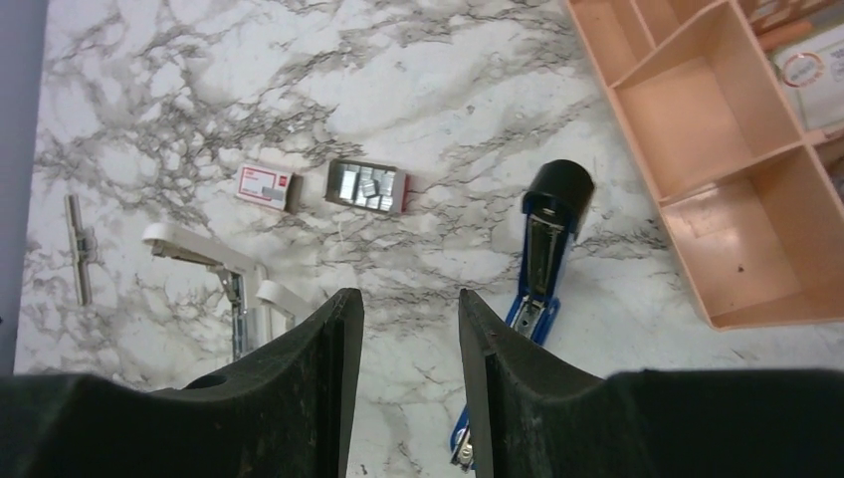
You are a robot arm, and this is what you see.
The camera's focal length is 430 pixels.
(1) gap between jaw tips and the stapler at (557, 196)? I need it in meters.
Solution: Approximately 0.08 m
